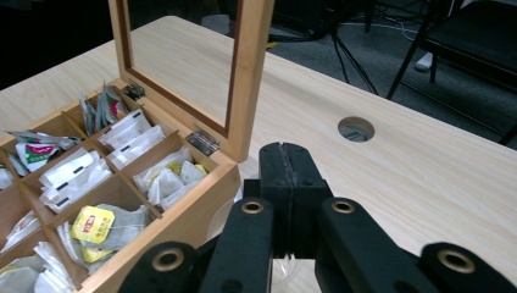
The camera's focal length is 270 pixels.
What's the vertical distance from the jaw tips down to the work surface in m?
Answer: 0.183m.
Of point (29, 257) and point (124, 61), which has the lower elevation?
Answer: Point (29, 257).
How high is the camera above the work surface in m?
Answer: 0.273m.
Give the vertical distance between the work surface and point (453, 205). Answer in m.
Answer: 0.000m.
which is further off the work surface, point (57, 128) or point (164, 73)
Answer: Point (164, 73).
